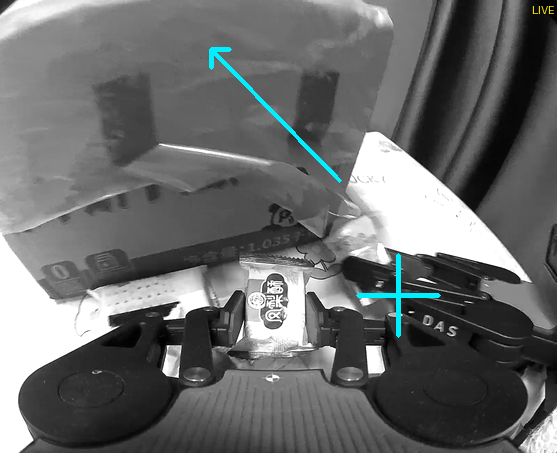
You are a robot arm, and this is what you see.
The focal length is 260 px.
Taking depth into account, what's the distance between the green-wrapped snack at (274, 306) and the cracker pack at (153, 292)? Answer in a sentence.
distance from the green-wrapped snack at (274, 306) to the cracker pack at (153, 292) is roughly 10.5 centimetres
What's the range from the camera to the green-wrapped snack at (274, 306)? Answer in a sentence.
The photo places the green-wrapped snack at (274, 306) at a depth of 13.7 centimetres.
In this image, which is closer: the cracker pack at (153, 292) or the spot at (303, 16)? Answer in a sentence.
Checking the cracker pack at (153, 292) against the spot at (303, 16), the one with less depth is the spot at (303, 16).
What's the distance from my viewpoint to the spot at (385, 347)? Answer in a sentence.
The scene depth at the spot at (385, 347) is 8.5 centimetres.
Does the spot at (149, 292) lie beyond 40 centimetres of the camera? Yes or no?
No
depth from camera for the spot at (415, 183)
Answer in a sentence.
Measured from the camera, the spot at (415, 183) is 39.7 centimetres away.
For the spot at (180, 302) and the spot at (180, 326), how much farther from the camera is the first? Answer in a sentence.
Behind the spot at (180, 326), at a greater camera distance, sits the spot at (180, 302), by 8.8 centimetres.
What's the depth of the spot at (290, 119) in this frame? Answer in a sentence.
Relative to the camera, the spot at (290, 119) sits at a depth of 15.7 centimetres.
